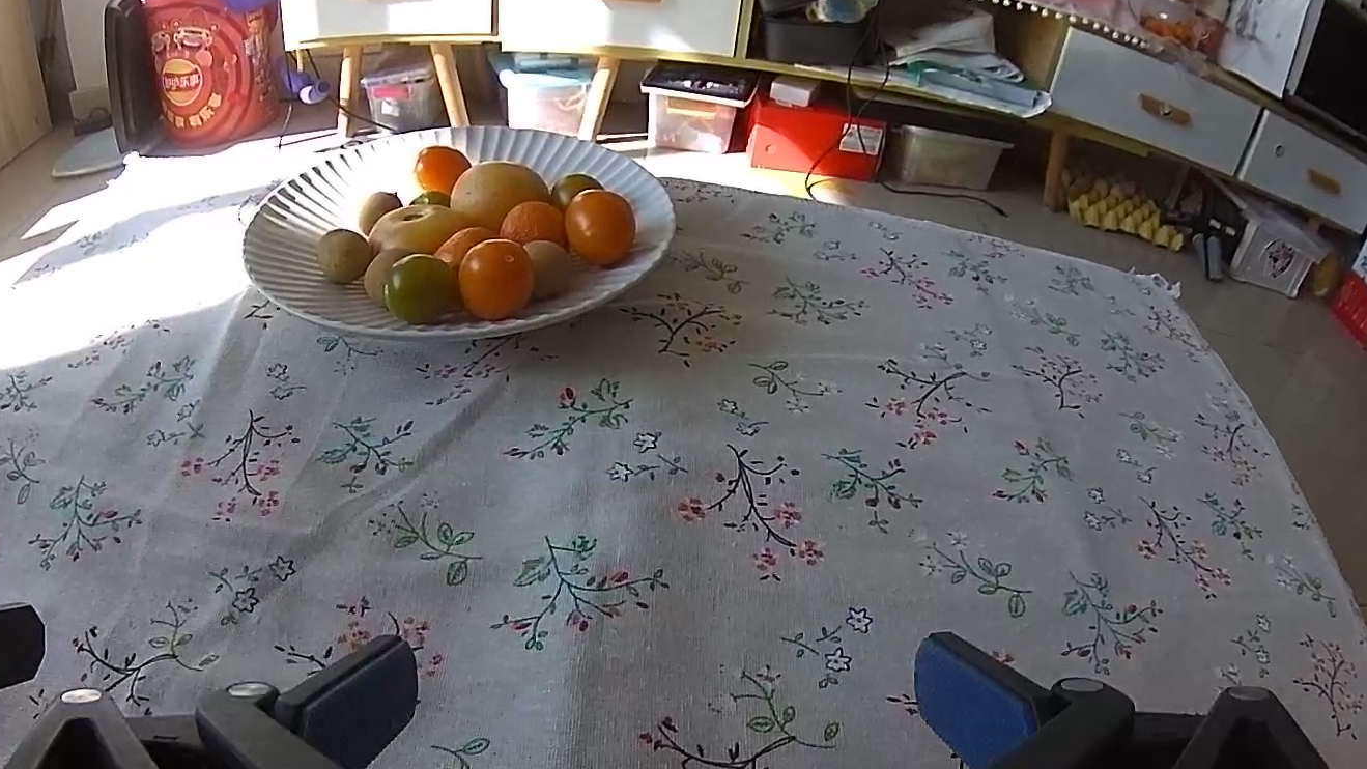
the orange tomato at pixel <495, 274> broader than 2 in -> no
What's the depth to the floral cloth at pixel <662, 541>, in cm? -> 26.0 cm
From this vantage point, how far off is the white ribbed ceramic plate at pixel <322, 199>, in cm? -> 36.2 cm
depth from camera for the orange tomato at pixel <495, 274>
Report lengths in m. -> 0.283 m
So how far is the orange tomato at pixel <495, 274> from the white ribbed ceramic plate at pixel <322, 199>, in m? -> 0.155 m
